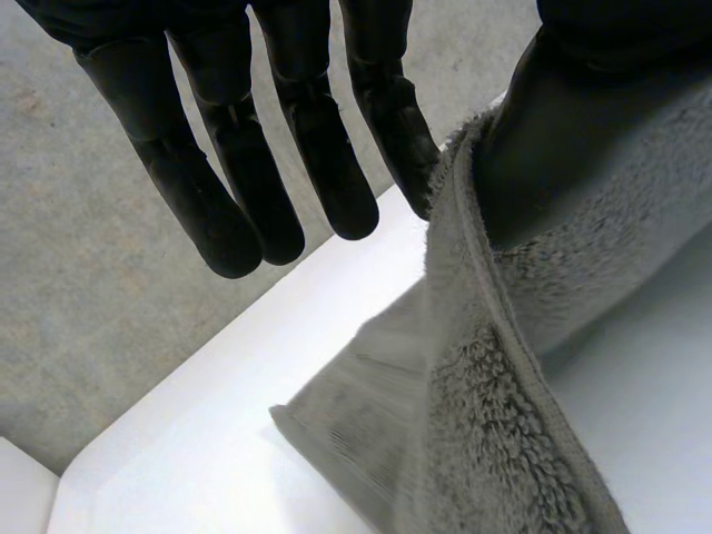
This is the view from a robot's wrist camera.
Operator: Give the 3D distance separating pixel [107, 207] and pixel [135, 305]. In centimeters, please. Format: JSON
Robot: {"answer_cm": 14.9}
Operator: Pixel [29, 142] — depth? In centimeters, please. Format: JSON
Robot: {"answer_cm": 57.3}
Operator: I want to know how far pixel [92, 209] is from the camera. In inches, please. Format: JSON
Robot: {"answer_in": 24.2}
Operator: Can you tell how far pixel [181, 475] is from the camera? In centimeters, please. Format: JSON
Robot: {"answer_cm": 44.8}
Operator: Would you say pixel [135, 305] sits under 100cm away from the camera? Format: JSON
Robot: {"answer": true}
